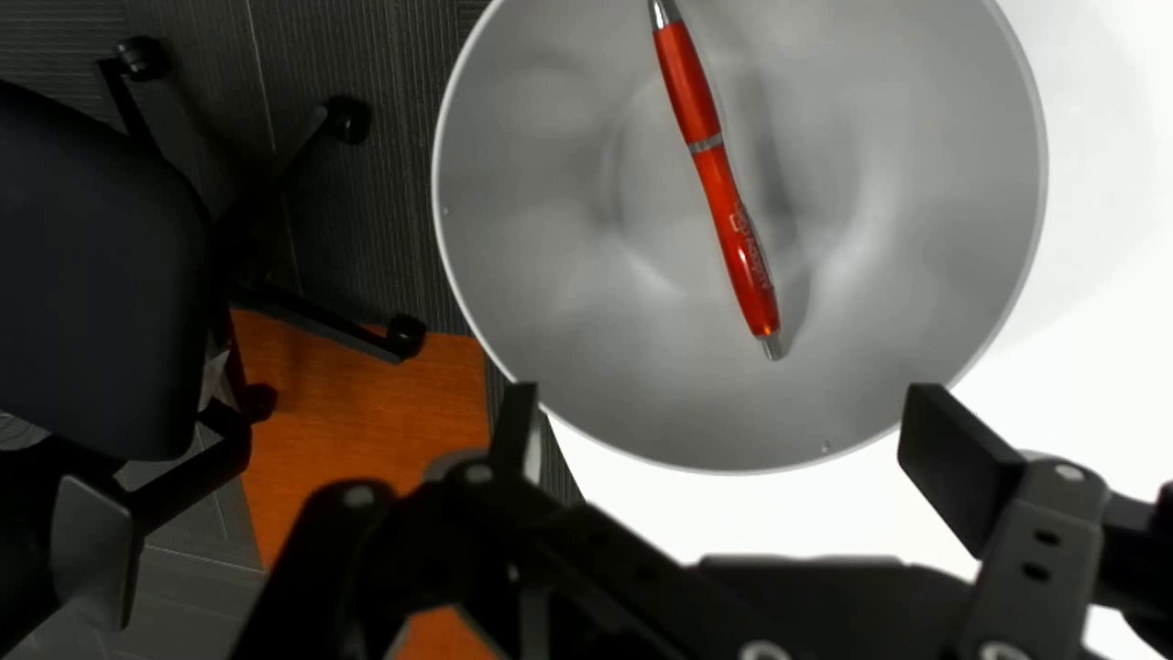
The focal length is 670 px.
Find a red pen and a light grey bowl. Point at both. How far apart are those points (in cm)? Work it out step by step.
Red pen: at (741, 240), depth: about 24.2 cm
Light grey bowl: at (541, 247), depth: about 25.1 cm
Gap in the image plane: about 7.3 cm
Depth gap = 25.1 - 24.2 = 0.9 cm
Distance = sqrt(gap in the image plane^2 + depth gap^2) = sqrt(7.3^2 + 0.9^2) = 7.4 cm
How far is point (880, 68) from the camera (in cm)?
21.7
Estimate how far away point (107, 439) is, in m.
0.814
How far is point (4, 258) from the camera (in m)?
0.730
